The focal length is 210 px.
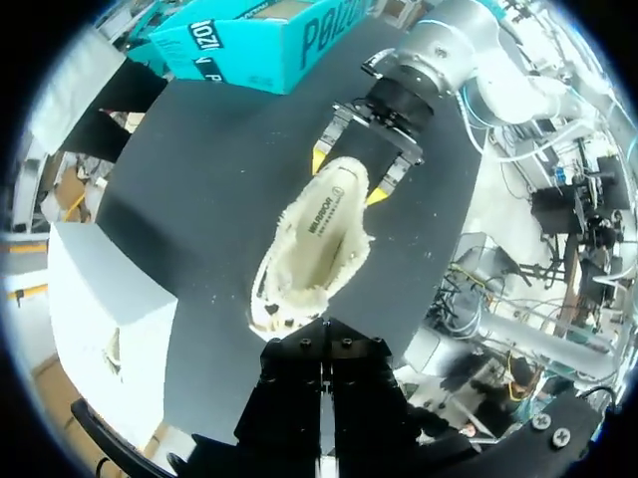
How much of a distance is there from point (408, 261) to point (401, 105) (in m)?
0.233

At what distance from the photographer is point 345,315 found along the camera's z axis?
0.307 meters

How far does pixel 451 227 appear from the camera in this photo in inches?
13.25

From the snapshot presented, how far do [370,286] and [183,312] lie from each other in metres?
0.301

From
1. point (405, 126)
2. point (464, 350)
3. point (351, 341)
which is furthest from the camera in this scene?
point (464, 350)

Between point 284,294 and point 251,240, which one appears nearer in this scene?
point 284,294

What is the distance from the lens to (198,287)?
10.64 inches

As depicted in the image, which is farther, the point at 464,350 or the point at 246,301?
the point at 464,350

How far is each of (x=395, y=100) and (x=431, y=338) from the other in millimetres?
1017

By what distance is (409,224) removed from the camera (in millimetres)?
321

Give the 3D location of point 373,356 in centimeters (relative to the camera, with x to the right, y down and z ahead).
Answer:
(1.9, 4.7, 8.0)

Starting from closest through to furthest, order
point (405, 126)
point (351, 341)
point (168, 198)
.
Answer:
1. point (351, 341)
2. point (405, 126)
3. point (168, 198)

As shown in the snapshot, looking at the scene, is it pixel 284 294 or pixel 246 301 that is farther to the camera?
pixel 246 301

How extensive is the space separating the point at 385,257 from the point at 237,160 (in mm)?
270

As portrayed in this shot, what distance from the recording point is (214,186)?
272 mm

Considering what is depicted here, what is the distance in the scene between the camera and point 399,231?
12.53 inches

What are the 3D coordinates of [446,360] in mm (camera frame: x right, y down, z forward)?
(606, 590, 844)

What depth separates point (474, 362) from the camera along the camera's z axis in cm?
81.1

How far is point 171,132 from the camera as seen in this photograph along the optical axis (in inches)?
9.92

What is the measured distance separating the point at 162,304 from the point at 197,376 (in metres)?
0.152

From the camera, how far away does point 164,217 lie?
25.8cm

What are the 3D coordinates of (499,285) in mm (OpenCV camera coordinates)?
(977, 220, 891)

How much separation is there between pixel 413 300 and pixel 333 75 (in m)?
0.433
